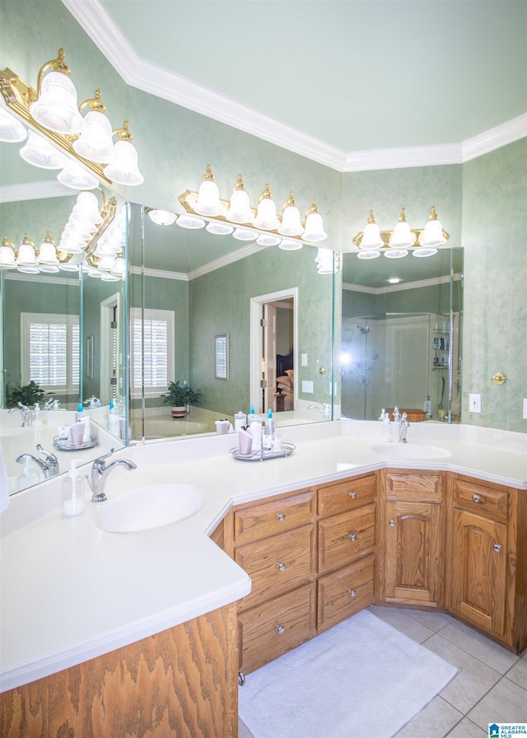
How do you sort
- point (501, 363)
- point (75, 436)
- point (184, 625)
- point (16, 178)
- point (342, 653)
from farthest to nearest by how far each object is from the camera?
point (501, 363), point (342, 653), point (75, 436), point (16, 178), point (184, 625)

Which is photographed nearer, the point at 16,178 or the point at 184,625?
the point at 184,625

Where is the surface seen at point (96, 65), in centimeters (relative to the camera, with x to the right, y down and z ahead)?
(-70, -127, 152)

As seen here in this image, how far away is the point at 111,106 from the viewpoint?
162 centimetres

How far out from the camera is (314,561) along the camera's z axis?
1656mm

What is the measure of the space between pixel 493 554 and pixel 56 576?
1.82 m

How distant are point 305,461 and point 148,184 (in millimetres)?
1588

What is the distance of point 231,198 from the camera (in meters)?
2.00

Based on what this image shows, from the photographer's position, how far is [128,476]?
5.29 ft

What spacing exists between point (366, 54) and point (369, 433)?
2.08 meters

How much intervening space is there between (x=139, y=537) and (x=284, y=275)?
169 cm

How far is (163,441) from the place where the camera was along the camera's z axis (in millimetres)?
1821

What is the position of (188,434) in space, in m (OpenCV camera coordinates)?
(-0.40, 0.35, 1.91)

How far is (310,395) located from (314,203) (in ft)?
4.06

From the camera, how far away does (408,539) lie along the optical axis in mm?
1924

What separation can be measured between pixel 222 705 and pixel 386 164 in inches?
114

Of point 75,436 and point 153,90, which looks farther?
point 153,90

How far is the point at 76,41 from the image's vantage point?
1.40m

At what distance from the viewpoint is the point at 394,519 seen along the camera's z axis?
1.92m

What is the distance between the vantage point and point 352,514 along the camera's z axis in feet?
5.90

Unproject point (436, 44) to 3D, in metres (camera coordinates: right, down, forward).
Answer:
(0.78, -1.46, 1.63)

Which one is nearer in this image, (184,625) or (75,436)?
(184,625)

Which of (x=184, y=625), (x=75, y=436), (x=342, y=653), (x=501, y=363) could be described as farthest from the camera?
(x=501, y=363)
